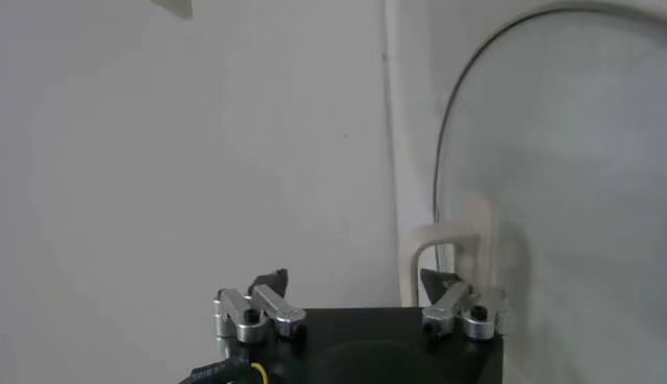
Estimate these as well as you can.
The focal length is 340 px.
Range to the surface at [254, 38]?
48.6 cm
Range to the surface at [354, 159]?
54.0 cm
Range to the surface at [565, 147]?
14.9 cm
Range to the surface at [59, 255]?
56.1 cm
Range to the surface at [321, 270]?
59.1 cm
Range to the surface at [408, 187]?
45.8 cm
